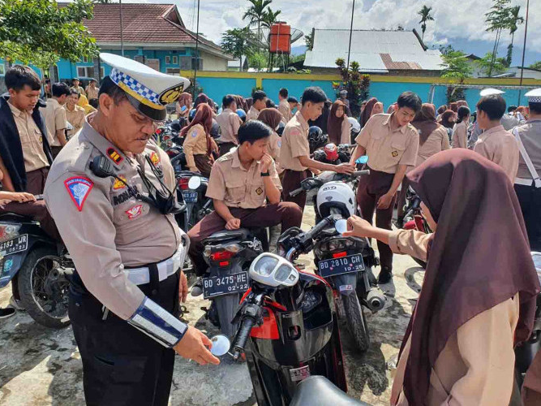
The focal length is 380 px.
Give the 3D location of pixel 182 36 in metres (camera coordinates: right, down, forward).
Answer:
(-4.79, -9.04, 20.82)

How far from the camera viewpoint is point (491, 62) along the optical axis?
3121 centimetres

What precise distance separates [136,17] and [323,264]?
25.0 metres

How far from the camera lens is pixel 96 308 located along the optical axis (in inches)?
61.9

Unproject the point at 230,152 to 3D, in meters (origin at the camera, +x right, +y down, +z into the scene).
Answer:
(-0.36, -0.46, 3.46)

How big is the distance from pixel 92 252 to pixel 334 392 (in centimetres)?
89

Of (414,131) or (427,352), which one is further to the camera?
(414,131)

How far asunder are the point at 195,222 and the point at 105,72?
1811 centimetres

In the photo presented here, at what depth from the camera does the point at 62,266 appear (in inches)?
121

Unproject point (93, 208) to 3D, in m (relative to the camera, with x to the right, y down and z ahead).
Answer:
(-0.60, 0.02, 1.30)

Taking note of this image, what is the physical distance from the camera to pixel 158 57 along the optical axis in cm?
2100

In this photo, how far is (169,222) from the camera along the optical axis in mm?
1690

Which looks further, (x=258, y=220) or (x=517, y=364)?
(x=258, y=220)

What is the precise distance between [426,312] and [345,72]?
58.6 ft

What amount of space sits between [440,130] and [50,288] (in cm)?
500

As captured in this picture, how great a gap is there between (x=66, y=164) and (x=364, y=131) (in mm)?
3307

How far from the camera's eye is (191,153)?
5.13 meters

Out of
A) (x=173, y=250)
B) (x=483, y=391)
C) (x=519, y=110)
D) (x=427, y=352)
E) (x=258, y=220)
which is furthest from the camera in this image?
(x=519, y=110)

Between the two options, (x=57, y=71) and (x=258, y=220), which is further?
(x=57, y=71)

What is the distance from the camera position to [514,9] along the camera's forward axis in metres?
34.2

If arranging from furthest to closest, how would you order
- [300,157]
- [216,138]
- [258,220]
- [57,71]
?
[57,71]
[216,138]
[300,157]
[258,220]

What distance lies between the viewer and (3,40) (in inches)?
182

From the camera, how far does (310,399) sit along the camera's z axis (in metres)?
1.10
